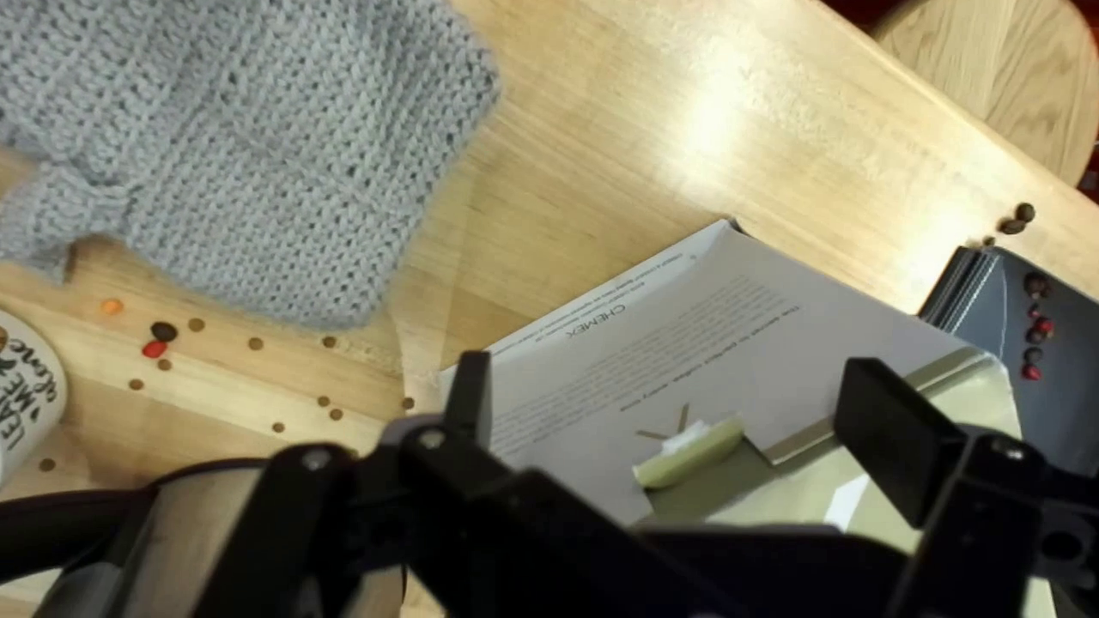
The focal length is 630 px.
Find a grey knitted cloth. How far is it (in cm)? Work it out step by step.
Location: (245, 127)
Edges: (41, 163), (447, 163)
Size in pixels = 447 - 41 = 406 px
Real size ~ 14.1 cm
Depth = focal length * real size / size in pixels = 630 * 14.1 / 406 = 21.9 cm
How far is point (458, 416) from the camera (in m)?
0.12
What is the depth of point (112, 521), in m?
0.26
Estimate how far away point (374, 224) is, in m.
0.24
